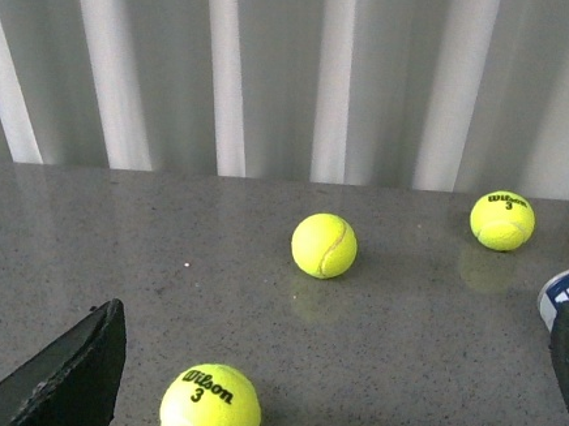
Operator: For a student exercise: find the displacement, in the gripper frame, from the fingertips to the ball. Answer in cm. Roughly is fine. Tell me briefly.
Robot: 6 centimetres left, 21 centimetres down and 14 centimetres forward in the gripper frame.
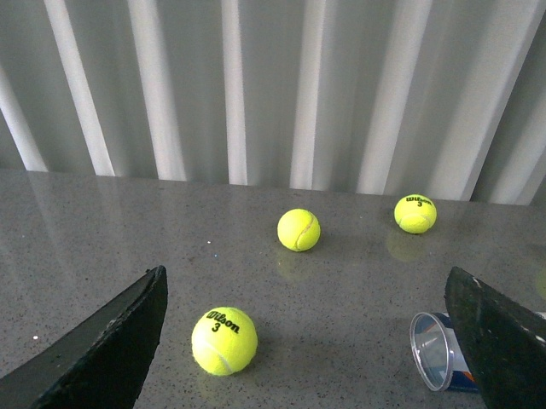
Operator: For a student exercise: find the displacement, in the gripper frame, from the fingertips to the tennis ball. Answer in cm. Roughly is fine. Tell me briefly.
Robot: 6 centimetres left, 21 centimetres down and 14 centimetres forward in the gripper frame.
